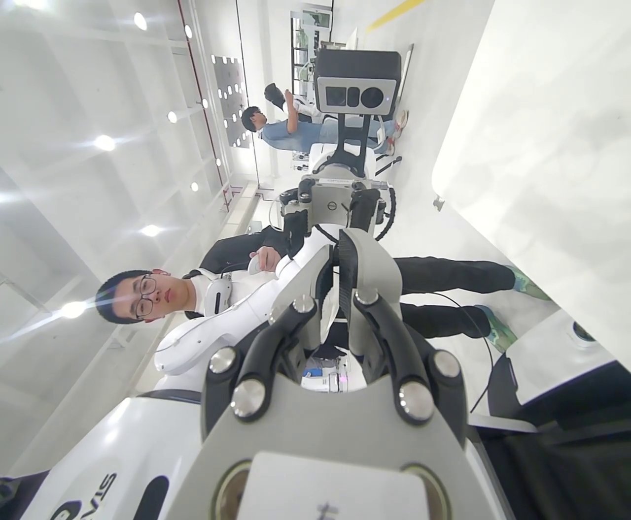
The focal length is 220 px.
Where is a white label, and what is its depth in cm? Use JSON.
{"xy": [286, 486], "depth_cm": 4.4}
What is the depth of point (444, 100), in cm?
164.0
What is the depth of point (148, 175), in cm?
426.2
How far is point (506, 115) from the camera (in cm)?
34.8
